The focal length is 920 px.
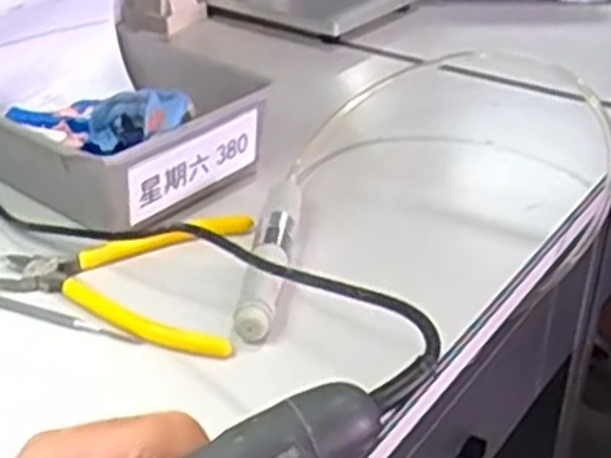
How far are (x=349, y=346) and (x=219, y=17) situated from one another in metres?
0.55

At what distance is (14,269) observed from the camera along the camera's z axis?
1.691ft

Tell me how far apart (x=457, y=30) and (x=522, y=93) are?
0.804ft

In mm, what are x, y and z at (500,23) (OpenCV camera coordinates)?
(205, -216, 981)

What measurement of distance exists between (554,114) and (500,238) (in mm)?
210

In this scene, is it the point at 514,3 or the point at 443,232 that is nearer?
the point at 443,232

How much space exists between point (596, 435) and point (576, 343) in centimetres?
95.9

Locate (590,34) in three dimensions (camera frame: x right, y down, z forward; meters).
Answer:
(0.284, -0.195, 0.936)

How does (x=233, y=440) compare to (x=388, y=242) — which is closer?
(x=233, y=440)

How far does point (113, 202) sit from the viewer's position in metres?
0.54

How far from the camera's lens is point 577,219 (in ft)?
1.94

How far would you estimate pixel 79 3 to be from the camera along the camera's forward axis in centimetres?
65.2

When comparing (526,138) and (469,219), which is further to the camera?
(526,138)

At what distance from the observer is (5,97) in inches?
25.31

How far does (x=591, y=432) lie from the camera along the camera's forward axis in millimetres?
1709

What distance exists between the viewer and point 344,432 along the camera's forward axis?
0.28m

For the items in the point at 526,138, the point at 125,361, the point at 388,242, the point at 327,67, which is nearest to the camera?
the point at 125,361

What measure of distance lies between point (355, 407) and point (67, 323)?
24.2cm

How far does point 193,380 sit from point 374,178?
0.25m

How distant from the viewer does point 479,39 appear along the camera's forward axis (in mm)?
978

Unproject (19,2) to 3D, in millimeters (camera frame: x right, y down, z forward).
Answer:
(-192, -152, 608)

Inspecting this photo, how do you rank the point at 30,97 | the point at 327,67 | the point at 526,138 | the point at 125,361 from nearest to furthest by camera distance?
the point at 125,361 → the point at 30,97 → the point at 526,138 → the point at 327,67

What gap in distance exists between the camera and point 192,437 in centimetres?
29.5
